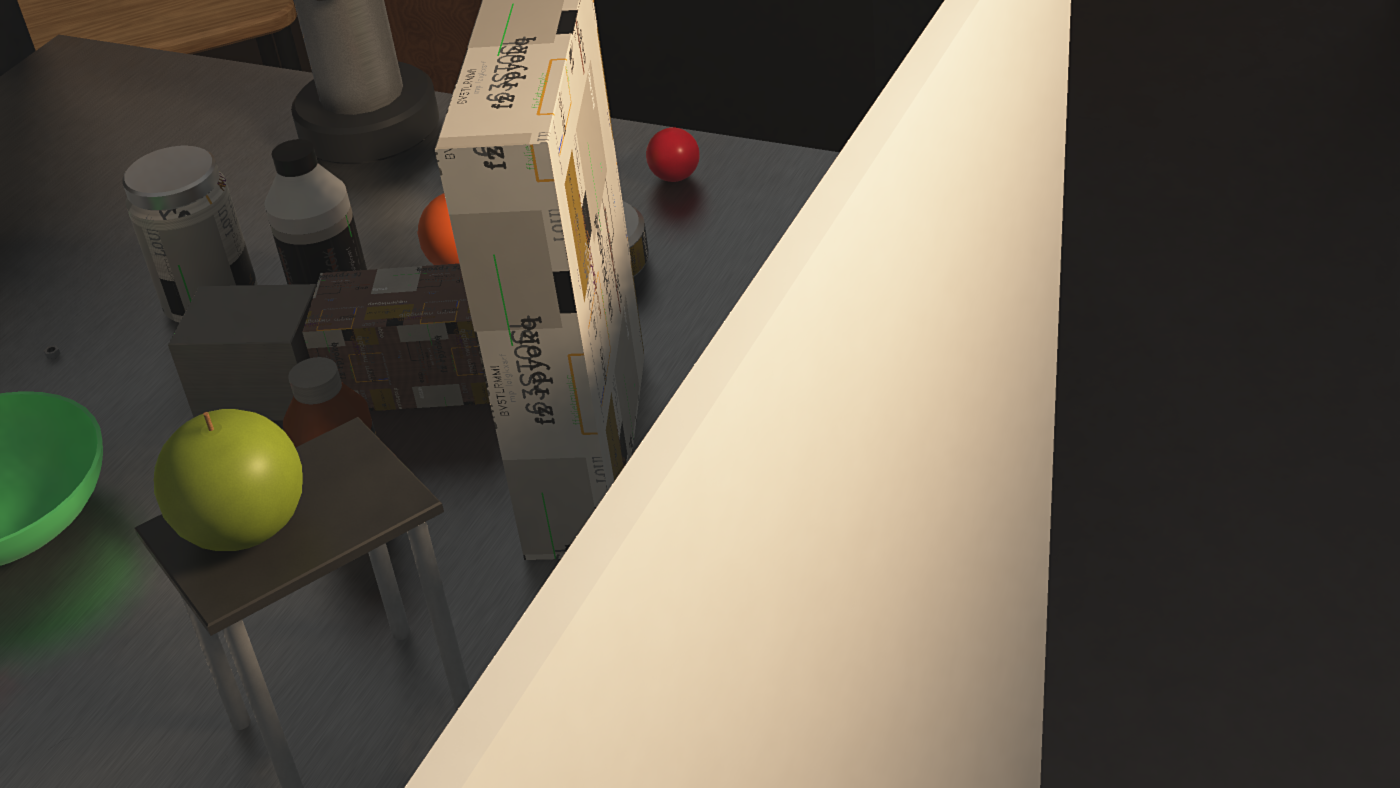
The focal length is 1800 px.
the surface at (534, 450) camera distance: 1.06 m
the ball at pixel (672, 154) camera distance: 1.41 m
the box at pixel (399, 336) camera distance: 1.21 m
the bottle at pixel (310, 216) camera distance: 1.28 m
the surface at (1231, 235) camera distance: 2.80 m
the surface at (542, 488) camera distance: 1.08 m
the surface at (246, 353) z distance from camera: 1.21 m
